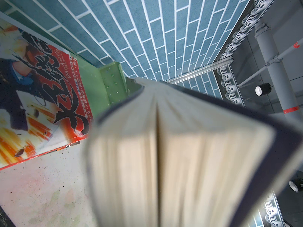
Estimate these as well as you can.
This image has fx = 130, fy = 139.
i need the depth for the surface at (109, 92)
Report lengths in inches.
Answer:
That's 19.8 in.
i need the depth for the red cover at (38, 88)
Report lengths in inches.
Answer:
That's 6.8 in.
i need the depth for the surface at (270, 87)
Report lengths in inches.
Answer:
That's 79.4 in.
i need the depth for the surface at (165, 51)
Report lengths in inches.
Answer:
That's 21.8 in.
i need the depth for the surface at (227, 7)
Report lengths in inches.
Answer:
That's 16.7 in.
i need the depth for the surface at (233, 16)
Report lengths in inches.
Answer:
That's 18.5 in.
